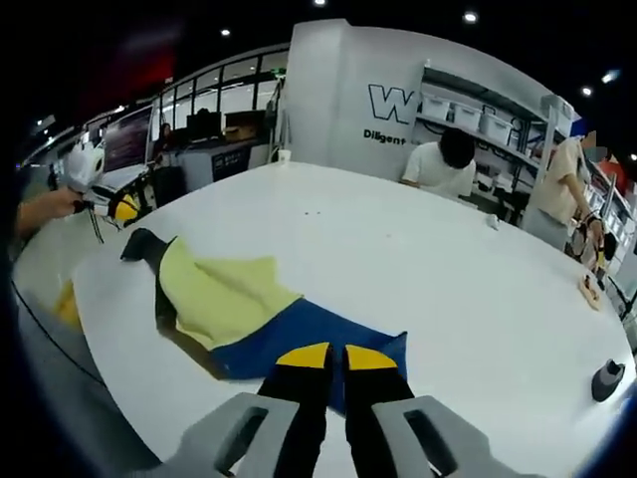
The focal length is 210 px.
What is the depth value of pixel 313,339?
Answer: 23.6cm
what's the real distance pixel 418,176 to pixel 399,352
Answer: 119.4cm
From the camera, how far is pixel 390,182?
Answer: 95.2cm
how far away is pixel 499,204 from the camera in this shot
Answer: 159.2cm
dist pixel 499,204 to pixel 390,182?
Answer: 157.0cm
